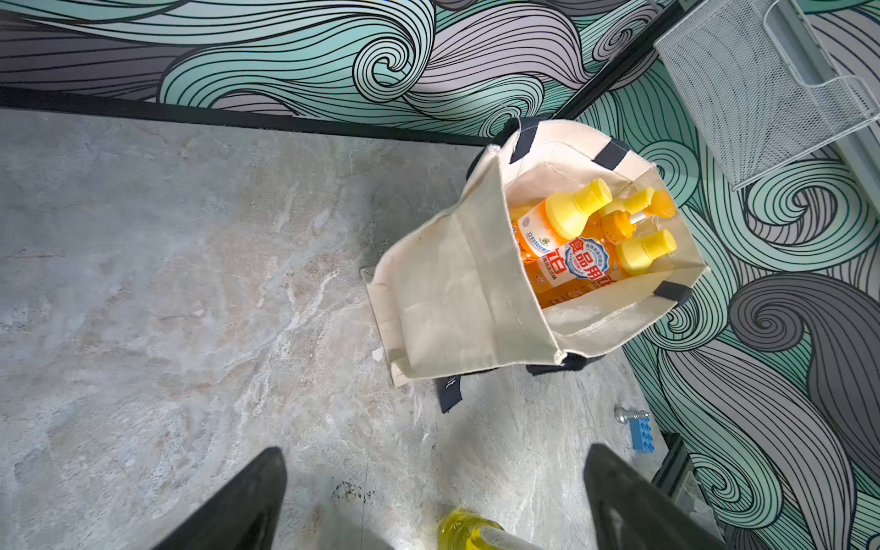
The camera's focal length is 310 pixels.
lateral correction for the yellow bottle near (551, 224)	Right
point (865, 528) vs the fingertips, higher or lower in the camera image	Lower
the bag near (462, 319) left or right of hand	Right
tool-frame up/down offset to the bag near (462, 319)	Down 6 cm
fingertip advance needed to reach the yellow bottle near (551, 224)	28 cm
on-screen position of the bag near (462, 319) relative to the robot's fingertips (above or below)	Above
